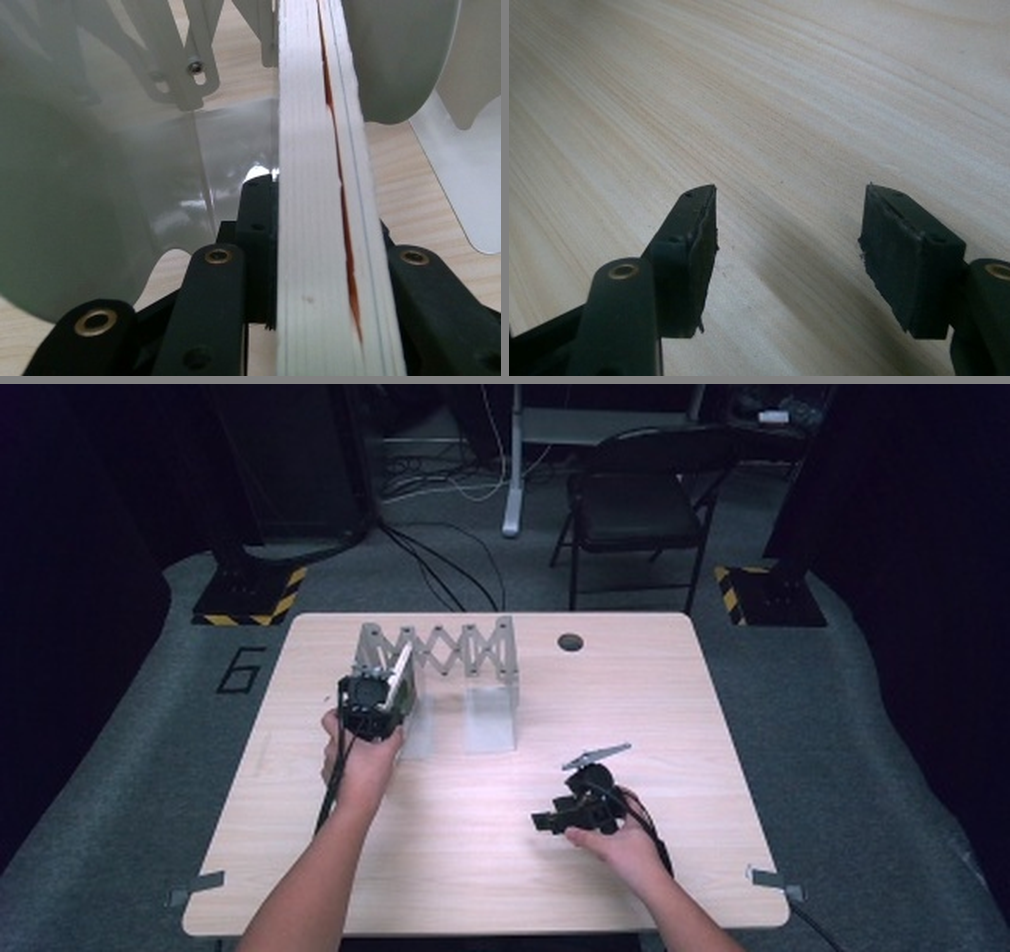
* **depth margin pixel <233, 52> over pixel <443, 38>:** 6.8 inches
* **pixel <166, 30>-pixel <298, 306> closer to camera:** pixel <298, 306>
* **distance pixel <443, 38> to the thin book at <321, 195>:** 1.8 inches
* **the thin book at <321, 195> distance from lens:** 2.8 inches
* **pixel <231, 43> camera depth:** 9.8 inches
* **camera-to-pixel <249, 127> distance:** 8.7 inches
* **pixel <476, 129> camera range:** 8.1 inches
